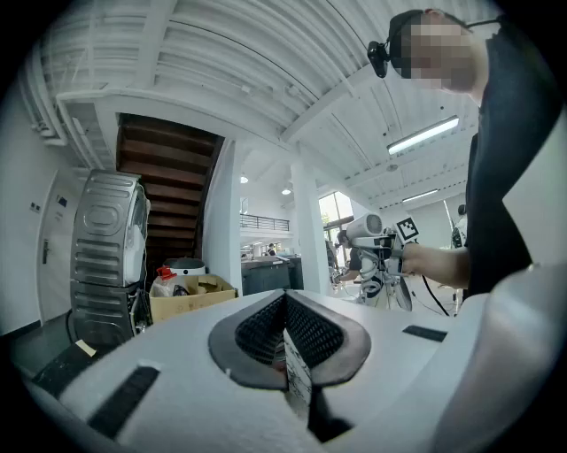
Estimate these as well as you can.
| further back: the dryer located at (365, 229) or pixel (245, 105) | pixel (245, 105) |
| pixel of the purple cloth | not found |
